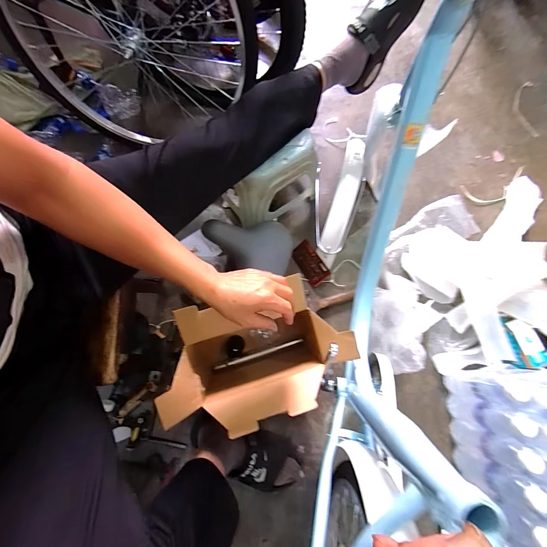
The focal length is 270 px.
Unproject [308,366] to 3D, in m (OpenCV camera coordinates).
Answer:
(0.071, 0.193, 0.560)

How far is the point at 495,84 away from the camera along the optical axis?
1079 mm

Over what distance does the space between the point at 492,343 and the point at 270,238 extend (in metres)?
0.665

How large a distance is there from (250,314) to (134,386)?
52.5cm

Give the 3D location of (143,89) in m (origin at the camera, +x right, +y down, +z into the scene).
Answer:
(-0.367, -0.521, 0.767)

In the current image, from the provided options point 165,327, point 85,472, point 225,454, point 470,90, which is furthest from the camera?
point 470,90

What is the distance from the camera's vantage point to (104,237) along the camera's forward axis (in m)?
0.337

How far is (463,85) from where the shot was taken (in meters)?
1.024

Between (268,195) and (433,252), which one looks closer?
(268,195)

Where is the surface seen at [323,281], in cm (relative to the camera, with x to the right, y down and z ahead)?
(14.9, 2.5, 80.7)

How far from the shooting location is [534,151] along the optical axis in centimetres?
95.2

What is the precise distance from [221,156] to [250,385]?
477 millimetres

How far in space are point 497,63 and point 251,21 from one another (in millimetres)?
999

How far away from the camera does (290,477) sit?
25.36 inches

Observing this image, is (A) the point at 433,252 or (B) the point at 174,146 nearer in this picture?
(B) the point at 174,146

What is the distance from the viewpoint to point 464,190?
91.1 centimetres

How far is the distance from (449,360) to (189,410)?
2.224 feet

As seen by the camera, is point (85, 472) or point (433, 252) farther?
point (433, 252)

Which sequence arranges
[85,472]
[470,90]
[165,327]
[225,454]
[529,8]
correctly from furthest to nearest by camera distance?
[529,8]
[470,90]
[165,327]
[225,454]
[85,472]

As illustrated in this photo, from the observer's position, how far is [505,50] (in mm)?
1110

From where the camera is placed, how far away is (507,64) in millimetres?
1101

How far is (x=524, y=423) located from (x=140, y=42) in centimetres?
117.6

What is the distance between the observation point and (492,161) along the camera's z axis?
94.9 centimetres
